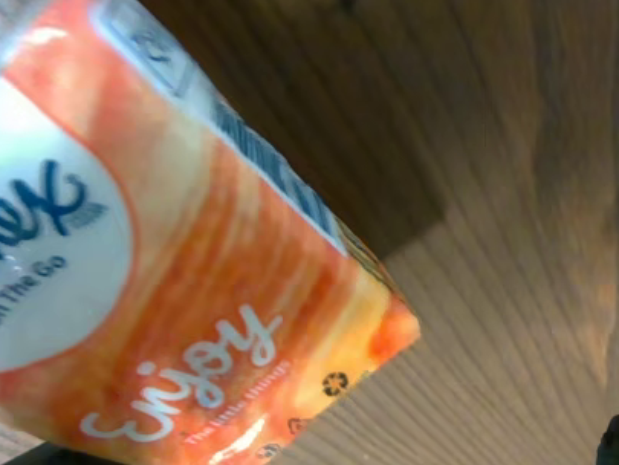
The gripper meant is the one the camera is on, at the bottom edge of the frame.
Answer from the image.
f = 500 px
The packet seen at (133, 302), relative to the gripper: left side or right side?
Left
